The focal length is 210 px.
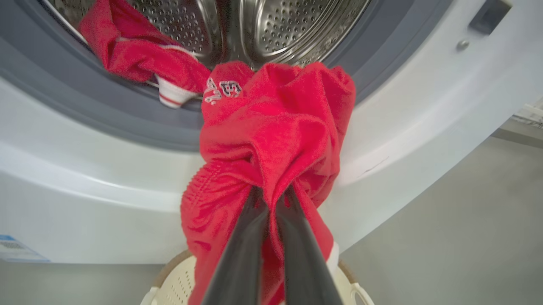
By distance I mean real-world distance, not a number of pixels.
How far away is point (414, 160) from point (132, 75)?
0.996 ft

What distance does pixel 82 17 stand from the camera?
19.5 cm

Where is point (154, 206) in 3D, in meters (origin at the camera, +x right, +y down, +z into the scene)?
(-0.136, 0.069, 0.239)

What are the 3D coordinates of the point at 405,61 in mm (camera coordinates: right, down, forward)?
(105, -69, 159)

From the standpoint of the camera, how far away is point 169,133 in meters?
0.193

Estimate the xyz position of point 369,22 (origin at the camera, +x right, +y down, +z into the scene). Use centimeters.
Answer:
(8.2, -10.6, 17.0)

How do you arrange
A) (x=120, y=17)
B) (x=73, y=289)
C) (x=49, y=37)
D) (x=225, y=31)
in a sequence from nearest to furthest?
(x=49, y=37), (x=120, y=17), (x=73, y=289), (x=225, y=31)

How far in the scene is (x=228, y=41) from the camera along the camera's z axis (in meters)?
0.466

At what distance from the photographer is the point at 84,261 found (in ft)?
1.120

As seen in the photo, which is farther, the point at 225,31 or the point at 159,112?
the point at 225,31

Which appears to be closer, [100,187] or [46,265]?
[100,187]

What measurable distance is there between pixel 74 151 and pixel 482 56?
14.31 inches

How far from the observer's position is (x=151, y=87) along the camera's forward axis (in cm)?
21.2

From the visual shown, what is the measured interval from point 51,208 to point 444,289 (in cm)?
76.9

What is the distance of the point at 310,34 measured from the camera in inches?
18.06

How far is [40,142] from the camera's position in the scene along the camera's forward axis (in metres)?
0.173

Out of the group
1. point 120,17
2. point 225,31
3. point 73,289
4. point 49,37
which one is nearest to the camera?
point 49,37

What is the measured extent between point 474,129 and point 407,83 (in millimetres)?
96

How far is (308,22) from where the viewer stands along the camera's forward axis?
0.448 metres

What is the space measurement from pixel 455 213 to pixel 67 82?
3.242 feet

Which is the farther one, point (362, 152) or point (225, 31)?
point (225, 31)

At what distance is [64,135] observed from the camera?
0.568 feet

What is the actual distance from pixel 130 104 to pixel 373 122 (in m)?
0.230
